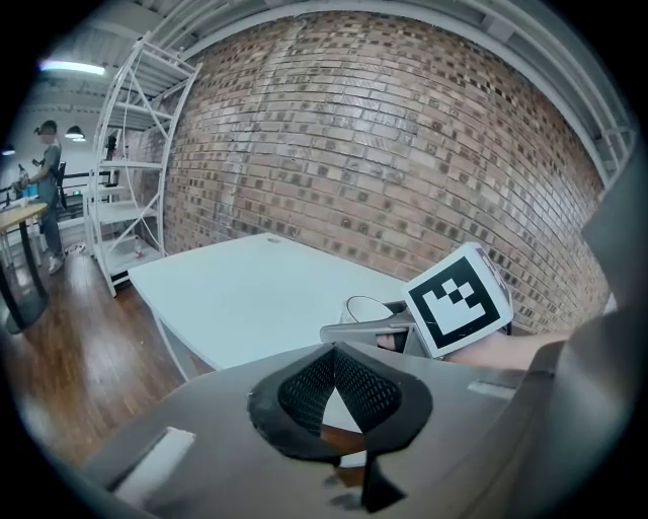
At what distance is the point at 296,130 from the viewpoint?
58.0cm

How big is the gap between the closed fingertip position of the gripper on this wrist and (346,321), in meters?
0.079

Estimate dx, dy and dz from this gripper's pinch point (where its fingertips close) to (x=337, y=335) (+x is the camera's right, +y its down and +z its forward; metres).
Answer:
(0.003, 0.033, 0.057)

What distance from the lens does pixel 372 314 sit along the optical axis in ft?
0.752

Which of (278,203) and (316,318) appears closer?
(316,318)

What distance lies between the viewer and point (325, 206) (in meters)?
0.654

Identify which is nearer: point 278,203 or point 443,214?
point 443,214

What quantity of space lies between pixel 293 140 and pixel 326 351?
817mm

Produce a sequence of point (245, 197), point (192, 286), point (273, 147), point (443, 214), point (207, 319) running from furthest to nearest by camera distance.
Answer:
point (245, 197)
point (273, 147)
point (443, 214)
point (192, 286)
point (207, 319)

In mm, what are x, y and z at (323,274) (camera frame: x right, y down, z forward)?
(-16, 44, 493)

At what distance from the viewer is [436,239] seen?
58.3 cm

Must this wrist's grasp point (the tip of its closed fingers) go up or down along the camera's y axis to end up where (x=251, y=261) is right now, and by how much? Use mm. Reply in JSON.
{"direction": "up", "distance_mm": 52}

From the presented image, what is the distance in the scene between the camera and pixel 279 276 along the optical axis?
40.0 centimetres

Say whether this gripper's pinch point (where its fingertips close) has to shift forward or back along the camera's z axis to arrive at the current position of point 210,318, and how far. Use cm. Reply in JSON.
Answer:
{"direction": "forward", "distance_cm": 9.4}

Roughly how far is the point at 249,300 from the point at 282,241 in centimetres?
42.6

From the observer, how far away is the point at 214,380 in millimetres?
54

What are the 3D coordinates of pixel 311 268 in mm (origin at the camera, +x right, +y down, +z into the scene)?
(-57, 25, 509)

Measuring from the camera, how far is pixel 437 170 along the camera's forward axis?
0.504 m

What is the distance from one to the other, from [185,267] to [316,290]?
33.1cm

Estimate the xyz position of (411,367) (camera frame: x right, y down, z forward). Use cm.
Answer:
(4.7, 6.0, 7.0)

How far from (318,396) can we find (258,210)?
2.683 feet

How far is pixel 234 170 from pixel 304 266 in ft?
2.320

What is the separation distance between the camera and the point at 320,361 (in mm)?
88

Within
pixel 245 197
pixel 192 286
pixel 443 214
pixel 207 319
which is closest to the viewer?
pixel 207 319

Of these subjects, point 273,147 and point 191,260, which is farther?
point 273,147

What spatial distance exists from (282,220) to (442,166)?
30.05 inches

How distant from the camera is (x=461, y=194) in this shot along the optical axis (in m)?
0.503
